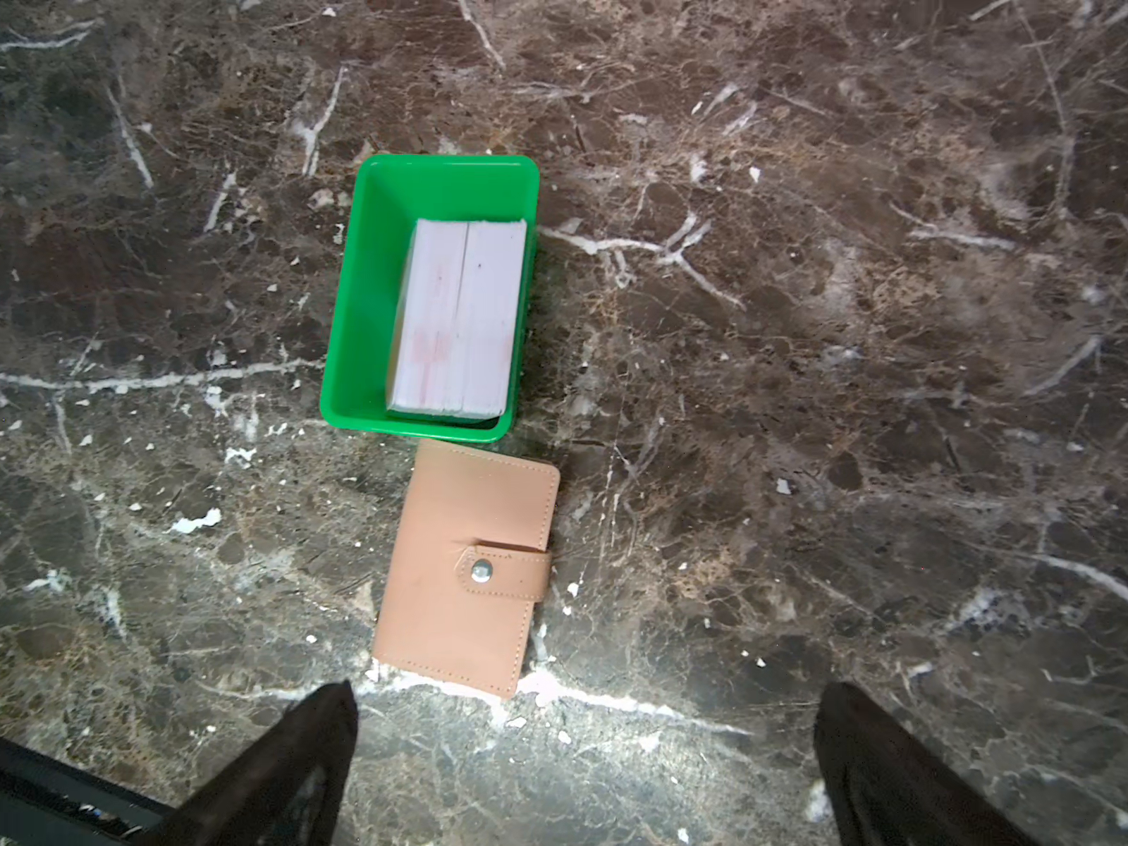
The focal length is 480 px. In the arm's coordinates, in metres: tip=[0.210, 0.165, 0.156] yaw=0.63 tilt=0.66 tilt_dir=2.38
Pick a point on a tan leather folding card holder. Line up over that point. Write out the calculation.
Tan leather folding card holder: at (467, 583)
Where the gripper would land: (623, 600)
Error right in the picture ≈ -0.072 m
Error up in the picture ≈ 0.009 m
Picture right, in the arm's axes = (cos(yaw), sin(yaw)) = (cos(0.63), sin(0.63)) = (0.808, 0.589)
Picture up, in the arm's axes = (-sin(yaw), cos(yaw)) = (-0.589, 0.808)
Move = error right × picture right + error up × picture up = -0.072 × (0.808, 0.589) + 0.009 × (-0.589, 0.808) = (-0.063, -0.035) m
New position = tip + move = (0.210, 0.165) + (-0.063, -0.035) = (0.147, 0.130) m
Length of the move = √((-0.063)² + (-0.035)²) = 0.072 m
Lined up already (within 0.02 m)? 0.072 ≥ 0.02, so no
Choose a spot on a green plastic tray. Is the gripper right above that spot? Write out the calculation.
Green plastic tray: at (406, 186)
Where the gripper would land: (623, 600)
Error right in the picture ≈ -0.108 m
Error up in the picture ≈ 0.195 m
Picture right, in the arm's axes = (cos(yaw), sin(yaw)) = (cos(0.63), sin(0.63)) = (0.808, 0.589)
Picture up, in the arm's axes = (-sin(yaw), cos(yaw)) = (-0.589, 0.808)
Move = error right × picture right + error up × picture up = -0.108 × (0.808, 0.589) + 0.195 × (-0.589, 0.808) = (-0.202, 0.094) m
New position = tip + move = (0.210, 0.165) + (-0.202, 0.094) = (0.008, 0.259) m
Length of the move = √((-0.202)² + 0.094²) = 0.223 m
Lined up (within 0.02 m)? 0.223 ≥ 0.02, so no
